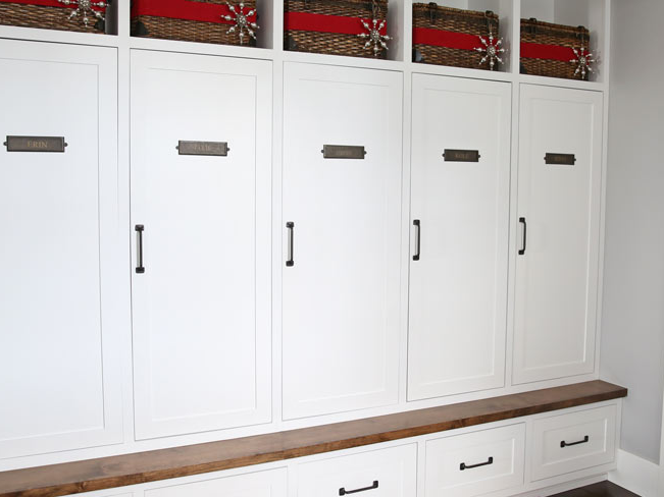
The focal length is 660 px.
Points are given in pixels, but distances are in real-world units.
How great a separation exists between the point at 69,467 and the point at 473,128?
2037 millimetres

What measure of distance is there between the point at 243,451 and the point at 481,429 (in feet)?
3.46

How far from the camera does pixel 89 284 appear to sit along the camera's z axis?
2288mm

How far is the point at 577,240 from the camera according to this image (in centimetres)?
316

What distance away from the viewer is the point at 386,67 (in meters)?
2.67

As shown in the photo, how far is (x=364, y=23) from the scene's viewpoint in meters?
2.66

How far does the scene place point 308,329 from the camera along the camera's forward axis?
8.56ft

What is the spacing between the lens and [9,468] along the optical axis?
2.23m

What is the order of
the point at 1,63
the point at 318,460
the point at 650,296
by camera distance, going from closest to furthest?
the point at 1,63
the point at 318,460
the point at 650,296

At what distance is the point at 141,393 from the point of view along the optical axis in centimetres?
238

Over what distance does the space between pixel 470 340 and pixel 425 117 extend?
39.4 inches

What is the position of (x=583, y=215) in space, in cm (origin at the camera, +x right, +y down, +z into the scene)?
(122, -16, 317)

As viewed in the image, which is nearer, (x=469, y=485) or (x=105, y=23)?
(x=105, y=23)

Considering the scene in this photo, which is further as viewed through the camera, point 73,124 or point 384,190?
point 384,190

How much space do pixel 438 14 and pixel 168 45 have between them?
45.6 inches

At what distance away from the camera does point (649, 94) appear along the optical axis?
3.00m

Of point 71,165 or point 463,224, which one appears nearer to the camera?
point 71,165

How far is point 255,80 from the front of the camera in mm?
2447

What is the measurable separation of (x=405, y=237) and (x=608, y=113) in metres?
1.30

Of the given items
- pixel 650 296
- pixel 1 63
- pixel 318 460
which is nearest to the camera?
pixel 1 63

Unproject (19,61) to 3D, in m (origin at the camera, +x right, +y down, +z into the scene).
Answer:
(-1.00, -0.60, 2.15)

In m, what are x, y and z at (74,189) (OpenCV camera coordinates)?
(-0.86, -0.20, 2.24)

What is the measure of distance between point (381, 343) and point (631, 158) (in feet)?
4.96
